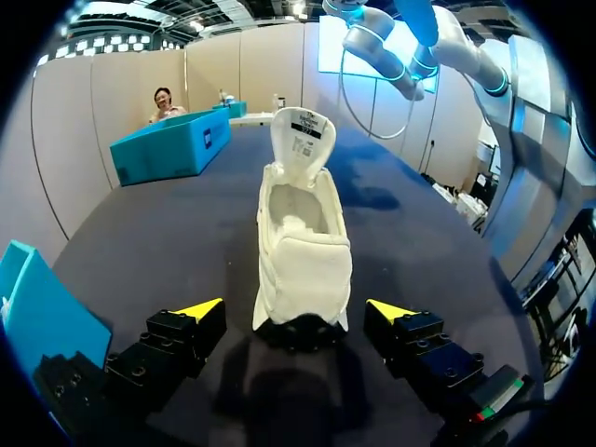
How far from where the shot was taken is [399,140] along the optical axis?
1.98 m

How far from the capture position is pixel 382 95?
1.66 m

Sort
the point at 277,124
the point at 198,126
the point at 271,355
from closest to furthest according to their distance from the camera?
the point at 271,355 < the point at 277,124 < the point at 198,126

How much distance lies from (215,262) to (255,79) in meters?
2.40

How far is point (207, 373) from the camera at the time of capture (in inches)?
5.14

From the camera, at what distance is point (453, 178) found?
2.06 m

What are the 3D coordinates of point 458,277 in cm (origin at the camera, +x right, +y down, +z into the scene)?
(24.8, 7.6, 21.7)

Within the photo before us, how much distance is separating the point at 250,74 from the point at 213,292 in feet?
8.15

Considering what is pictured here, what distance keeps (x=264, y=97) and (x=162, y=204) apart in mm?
2183

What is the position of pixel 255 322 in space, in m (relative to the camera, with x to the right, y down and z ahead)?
(-0.038, 0.090, 0.170)

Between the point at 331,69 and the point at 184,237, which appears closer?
the point at 184,237

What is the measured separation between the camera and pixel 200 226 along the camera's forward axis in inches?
11.44

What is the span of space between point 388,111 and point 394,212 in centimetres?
208.7

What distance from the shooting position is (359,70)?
1202 mm

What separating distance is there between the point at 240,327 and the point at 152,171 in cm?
48.8

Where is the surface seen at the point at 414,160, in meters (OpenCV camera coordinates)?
(1.519, -0.864, 2.081)

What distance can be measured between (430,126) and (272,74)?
1988 millimetres

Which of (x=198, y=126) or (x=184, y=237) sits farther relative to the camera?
(x=198, y=126)

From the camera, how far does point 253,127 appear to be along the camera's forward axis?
0.93 meters

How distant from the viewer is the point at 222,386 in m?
0.12

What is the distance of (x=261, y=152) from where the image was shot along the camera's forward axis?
1.898 ft

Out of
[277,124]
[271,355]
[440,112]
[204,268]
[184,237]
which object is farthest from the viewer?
[440,112]

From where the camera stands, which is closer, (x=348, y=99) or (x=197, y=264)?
(x=197, y=264)
